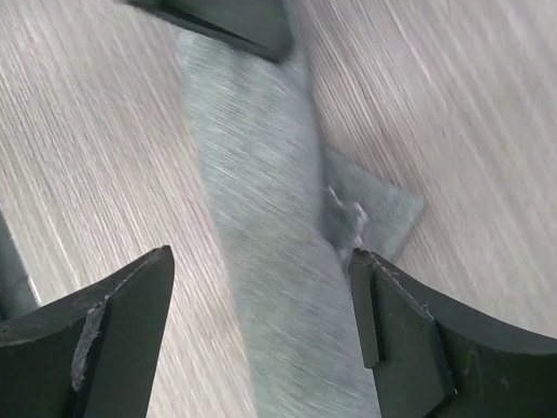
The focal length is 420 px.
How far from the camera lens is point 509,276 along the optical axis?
219 millimetres

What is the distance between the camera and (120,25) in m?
0.247

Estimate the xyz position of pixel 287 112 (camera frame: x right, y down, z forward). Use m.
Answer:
(0.004, -0.051, 0.225)

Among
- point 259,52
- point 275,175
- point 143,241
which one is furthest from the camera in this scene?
point 143,241

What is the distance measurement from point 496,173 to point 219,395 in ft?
0.634

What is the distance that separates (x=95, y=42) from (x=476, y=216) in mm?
238

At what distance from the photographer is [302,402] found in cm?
19.9

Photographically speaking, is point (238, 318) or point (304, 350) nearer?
point (304, 350)

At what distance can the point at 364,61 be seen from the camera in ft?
0.751

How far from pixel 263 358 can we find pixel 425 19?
0.195m

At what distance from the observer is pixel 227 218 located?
0.230 m

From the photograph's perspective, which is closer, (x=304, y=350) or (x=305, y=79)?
(x=304, y=350)

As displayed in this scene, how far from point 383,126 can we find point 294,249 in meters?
0.081

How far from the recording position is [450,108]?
0.732 ft

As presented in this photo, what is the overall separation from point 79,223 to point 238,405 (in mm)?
142

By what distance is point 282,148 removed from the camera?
0.224 meters

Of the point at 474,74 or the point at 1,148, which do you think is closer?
the point at 474,74

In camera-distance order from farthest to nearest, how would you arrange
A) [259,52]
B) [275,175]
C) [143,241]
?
[143,241] → [275,175] → [259,52]

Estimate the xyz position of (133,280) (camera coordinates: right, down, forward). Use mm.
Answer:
(-38, 19, 109)

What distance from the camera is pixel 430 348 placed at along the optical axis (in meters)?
0.083

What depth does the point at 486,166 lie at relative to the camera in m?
0.220

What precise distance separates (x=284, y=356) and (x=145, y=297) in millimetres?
106

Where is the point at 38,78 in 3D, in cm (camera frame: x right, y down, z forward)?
(-14.7, -8.0, 25.4)
